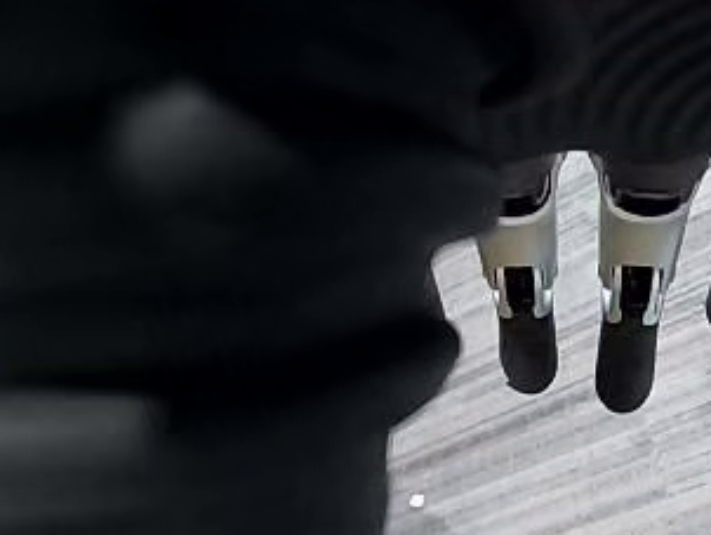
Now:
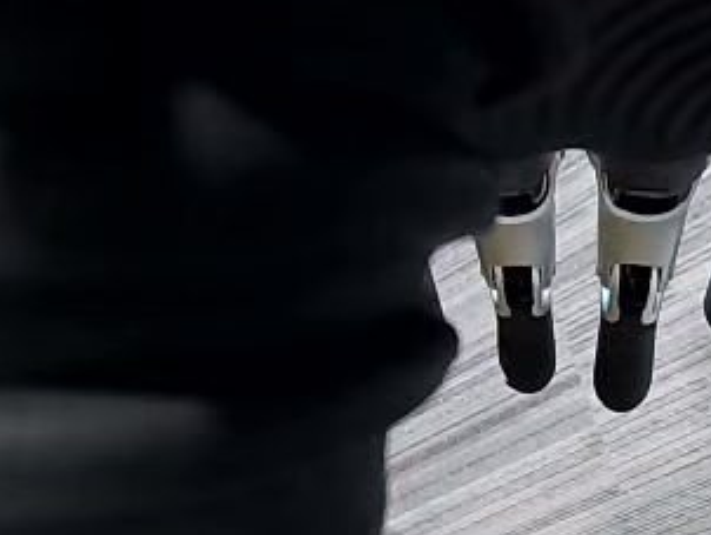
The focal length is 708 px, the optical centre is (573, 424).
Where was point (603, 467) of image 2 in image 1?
[651, 468]
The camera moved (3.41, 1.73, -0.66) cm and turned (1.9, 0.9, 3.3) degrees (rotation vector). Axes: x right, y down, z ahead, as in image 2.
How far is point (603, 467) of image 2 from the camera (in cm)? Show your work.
Match in image 1: (651, 468)
Lens distortion: small
With the camera's turn undone = (651, 468) rotated by (-1.9, -0.9, -3.3) degrees = (643, 487)
Shift in x = 643 − 603 = 40 px
Pixels from centre = 643 − 573 = 70 px
Depth = (focal length × move right − pixels from centre × move ahead) ÷ shift = (708 × 3.41 − 70 × (-0.66)) ÷ 40 = (2414.28 − (-46.2)) ÷ 40 = 2460.48 ÷ 40 = 61.5 cm
